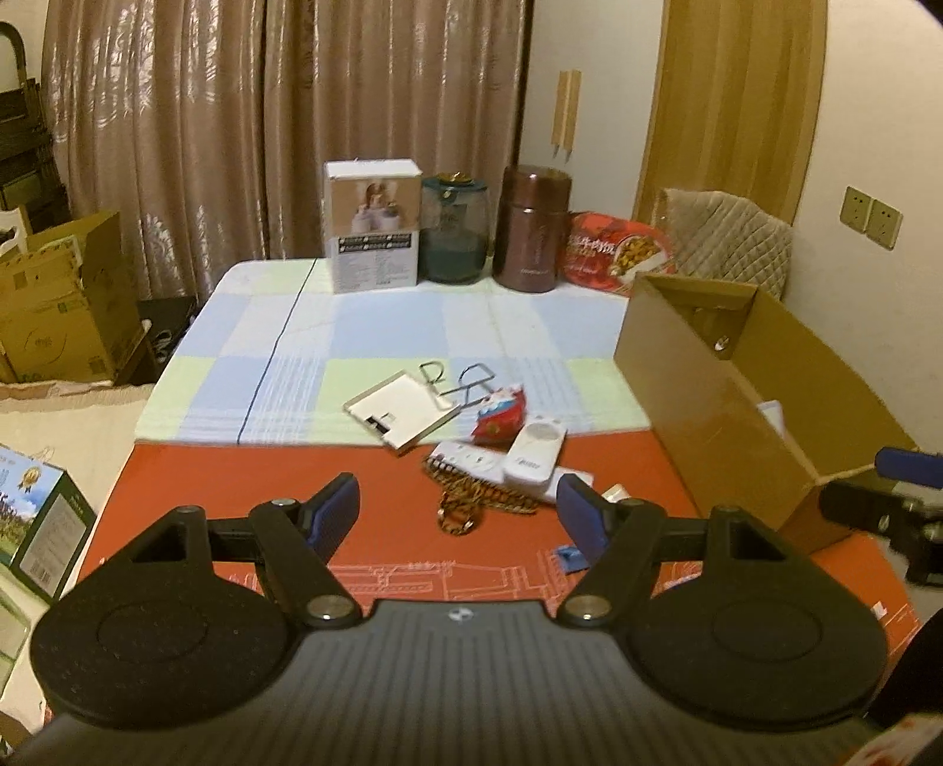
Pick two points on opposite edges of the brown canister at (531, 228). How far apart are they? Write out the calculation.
Real size ≈ 11.3 cm
Edge pixels: (497, 225), (568, 233)
Size in pixels = √((568 - 497)² + (233 - 225)²) = 71 px
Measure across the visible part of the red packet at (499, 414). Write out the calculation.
Real size ≈ 4.4 cm
Edge pixels: (479, 409), (523, 422)
Size in pixels = √((523 - 479)² + (422 - 409)²) = 46 px
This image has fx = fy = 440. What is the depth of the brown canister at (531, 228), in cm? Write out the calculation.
Distance = focal length × real size / size in pixels = 440 × 11.3 / 71 = 70.0 cm
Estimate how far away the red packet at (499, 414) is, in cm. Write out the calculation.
Distance = focal length × real size / size in pixels = 440 × 4.4 / 46 = 42.1 cm
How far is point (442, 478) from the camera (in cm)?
38.2
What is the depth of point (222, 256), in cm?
146.5
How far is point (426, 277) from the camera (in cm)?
69.6
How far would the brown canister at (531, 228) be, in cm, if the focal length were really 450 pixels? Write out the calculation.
Distance = focal length × real size / size in pixels = 450 × 11.3 / 71 = 71.6 cm
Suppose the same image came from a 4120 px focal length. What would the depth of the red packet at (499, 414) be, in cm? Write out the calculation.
Distance = focal length × real size / size in pixels = 4120 × 4.4 / 46 = 394.1 cm
